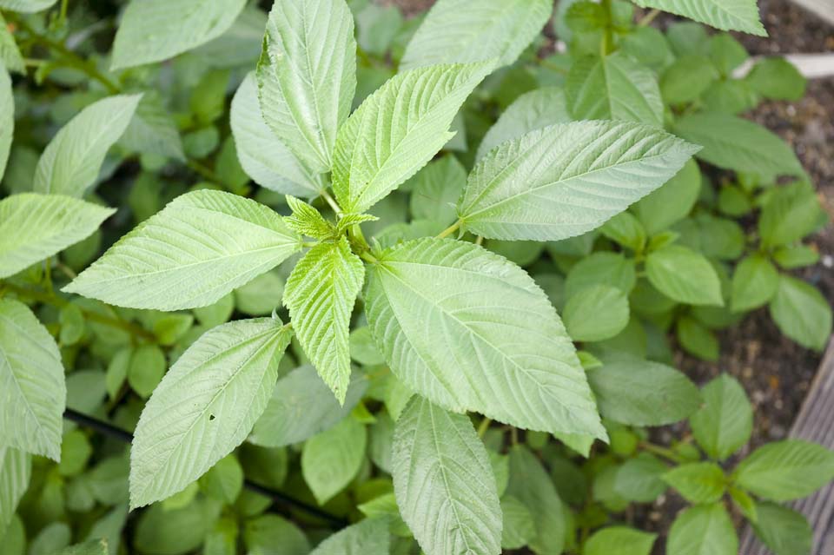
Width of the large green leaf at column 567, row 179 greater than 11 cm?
No.

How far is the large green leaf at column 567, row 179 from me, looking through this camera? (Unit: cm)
45.3 cm.

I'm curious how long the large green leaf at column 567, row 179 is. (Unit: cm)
13.1 cm.

